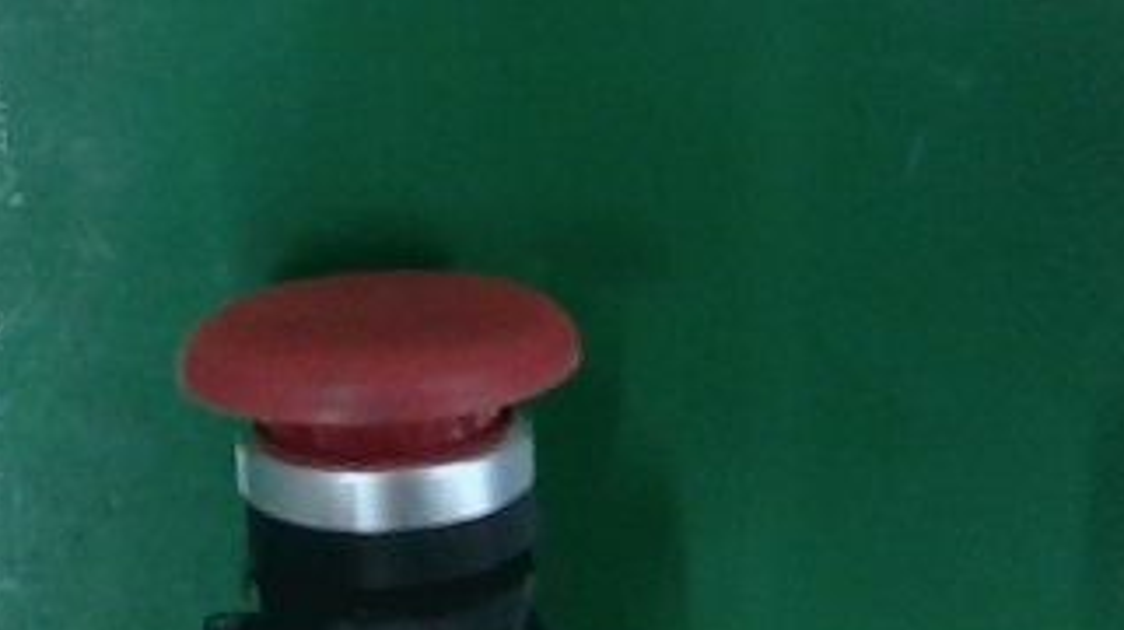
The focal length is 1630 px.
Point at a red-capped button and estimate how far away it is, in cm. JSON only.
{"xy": [372, 365], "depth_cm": 15.2}
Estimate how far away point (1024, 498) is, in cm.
18.3
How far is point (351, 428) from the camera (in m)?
0.154
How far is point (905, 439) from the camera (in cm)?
18.2
